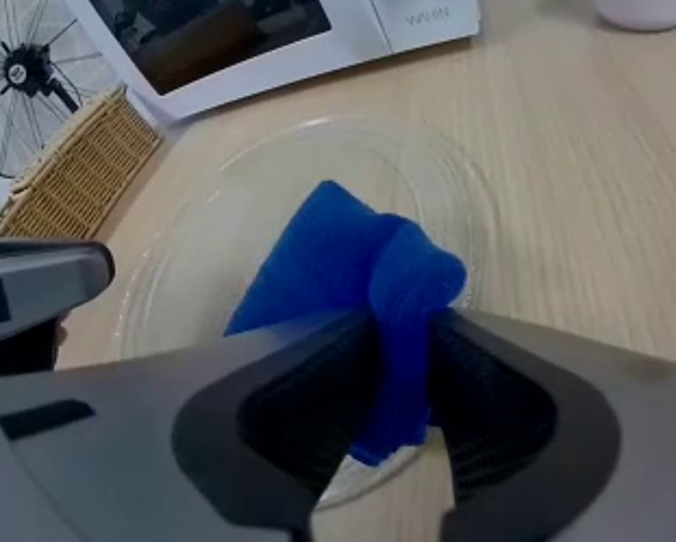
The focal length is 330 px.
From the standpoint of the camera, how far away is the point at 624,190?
0.12 meters

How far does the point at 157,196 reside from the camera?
0.34 metres

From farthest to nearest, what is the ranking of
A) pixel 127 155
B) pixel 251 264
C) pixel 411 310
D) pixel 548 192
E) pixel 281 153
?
pixel 127 155, pixel 281 153, pixel 251 264, pixel 548 192, pixel 411 310

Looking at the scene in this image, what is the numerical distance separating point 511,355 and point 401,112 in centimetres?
19.8

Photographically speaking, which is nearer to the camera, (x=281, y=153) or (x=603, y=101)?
(x=603, y=101)

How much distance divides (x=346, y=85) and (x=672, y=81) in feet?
0.88

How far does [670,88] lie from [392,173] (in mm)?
187

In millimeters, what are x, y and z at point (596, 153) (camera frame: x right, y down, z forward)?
(132, -52, 129)

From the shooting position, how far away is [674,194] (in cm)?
10.1

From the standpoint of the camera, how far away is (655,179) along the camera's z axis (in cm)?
10.8

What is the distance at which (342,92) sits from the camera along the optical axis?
10.70 inches

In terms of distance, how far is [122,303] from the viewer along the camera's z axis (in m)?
0.26

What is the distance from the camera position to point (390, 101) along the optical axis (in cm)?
23.2

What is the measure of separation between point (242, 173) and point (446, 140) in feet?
0.57

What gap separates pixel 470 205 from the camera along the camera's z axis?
154 mm

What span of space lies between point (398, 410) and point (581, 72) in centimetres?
22.7

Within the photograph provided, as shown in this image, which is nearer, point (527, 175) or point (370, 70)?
point (527, 175)

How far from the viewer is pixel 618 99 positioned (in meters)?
0.13

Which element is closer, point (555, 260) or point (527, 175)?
point (555, 260)

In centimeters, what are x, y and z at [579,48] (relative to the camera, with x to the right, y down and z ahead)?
(17.8, -15.3, 16.2)

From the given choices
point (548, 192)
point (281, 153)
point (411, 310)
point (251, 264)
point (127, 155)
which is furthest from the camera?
point (127, 155)

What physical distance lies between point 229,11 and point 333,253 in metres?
0.28

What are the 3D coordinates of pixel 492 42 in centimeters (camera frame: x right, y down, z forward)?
(13.0, -18.9, 21.2)
